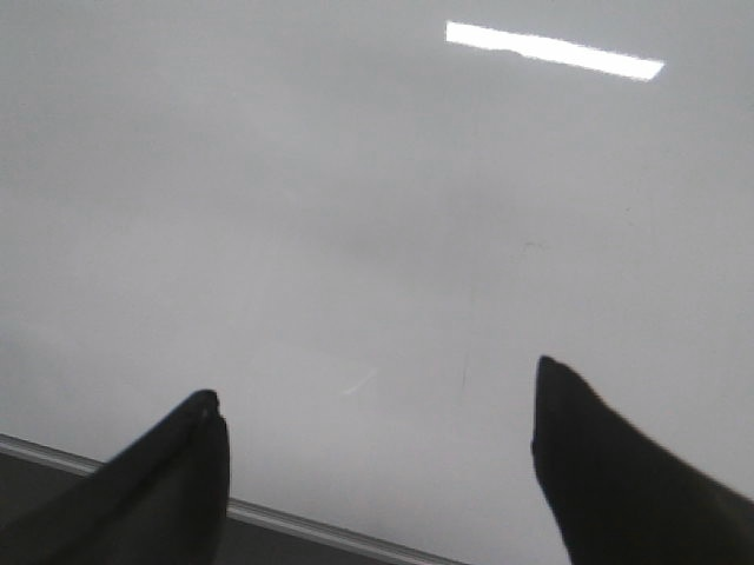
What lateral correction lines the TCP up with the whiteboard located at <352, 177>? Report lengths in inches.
Probably 0.7 inches left.
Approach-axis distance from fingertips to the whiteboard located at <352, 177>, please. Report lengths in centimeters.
About 24.3 centimeters, forward only.
